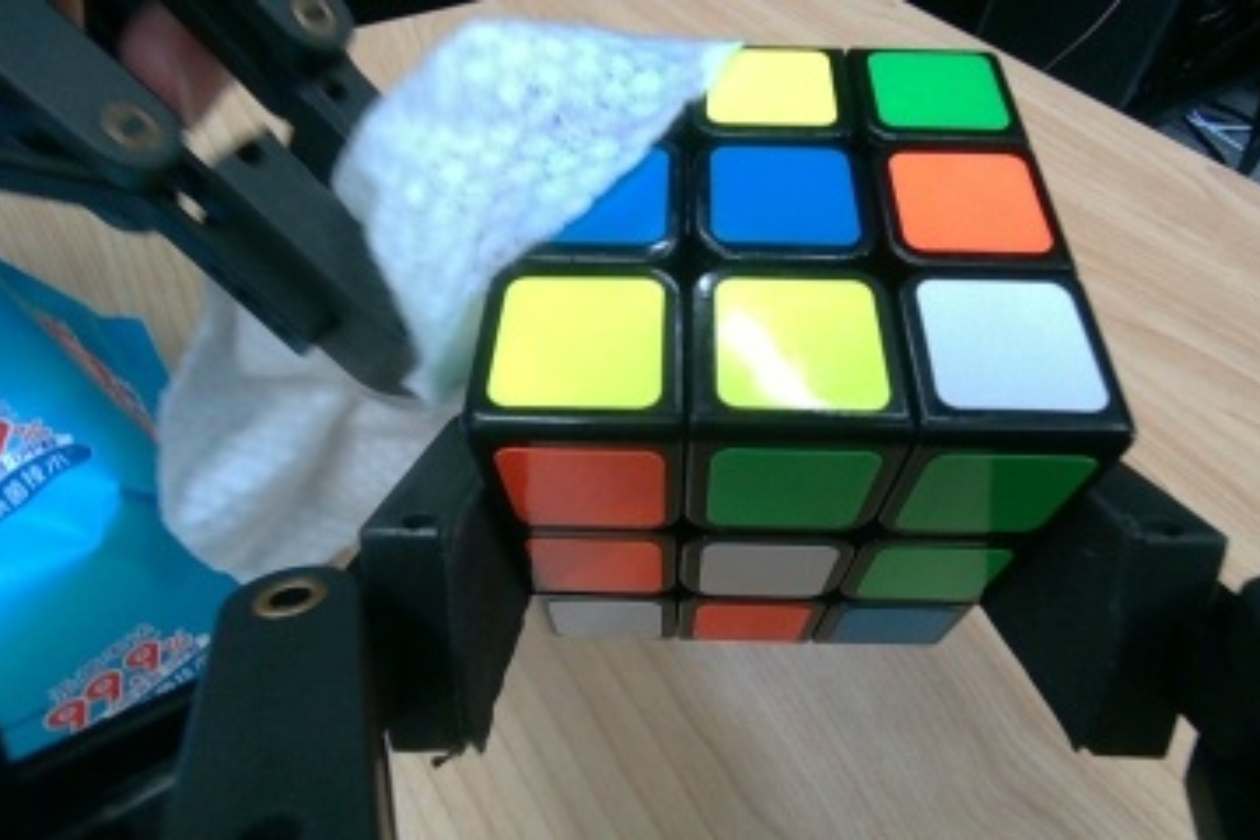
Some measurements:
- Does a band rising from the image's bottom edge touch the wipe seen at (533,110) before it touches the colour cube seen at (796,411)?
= no
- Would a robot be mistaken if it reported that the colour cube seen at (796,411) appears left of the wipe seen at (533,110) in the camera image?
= yes
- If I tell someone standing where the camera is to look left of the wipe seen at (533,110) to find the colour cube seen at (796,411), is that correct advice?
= no
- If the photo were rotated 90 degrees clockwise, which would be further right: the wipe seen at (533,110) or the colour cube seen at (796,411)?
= the wipe
